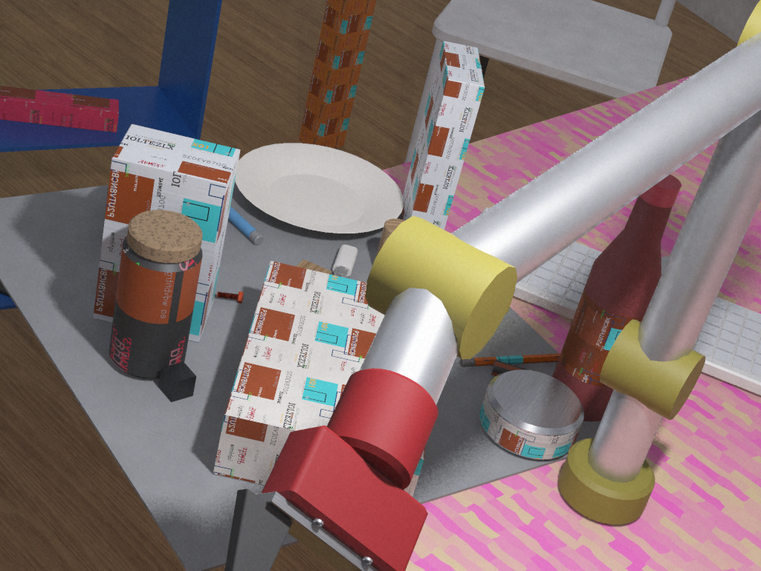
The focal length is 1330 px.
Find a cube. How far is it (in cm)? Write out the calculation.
Pixel: (177, 381)
Endpoints: (158, 387), (195, 376)
Size in the image = √((195 − 158)² + (387 − 376)²) = 39 px
True size ≈ 3.3 cm
Depth = focal length × true size / size in the image = 1330 × 3.3 / 39 = 112.5 cm
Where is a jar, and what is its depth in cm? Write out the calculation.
Pixel: (155, 292)
Endpoints: (146, 377), (167, 210)
Size in the image = √((167 − 146)² + (377 − 210)²) = 168 px
True size ≈ 13.8 cm
Depth = focal length × true size / size in the image = 1330 × 13.8 / 168 = 109.2 cm
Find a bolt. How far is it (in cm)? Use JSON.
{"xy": [231, 296], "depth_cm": 120.2}
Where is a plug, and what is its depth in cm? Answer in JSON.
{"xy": [345, 261], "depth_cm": 128.1}
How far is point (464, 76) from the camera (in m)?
1.256
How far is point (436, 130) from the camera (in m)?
1.273
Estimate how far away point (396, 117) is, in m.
3.216
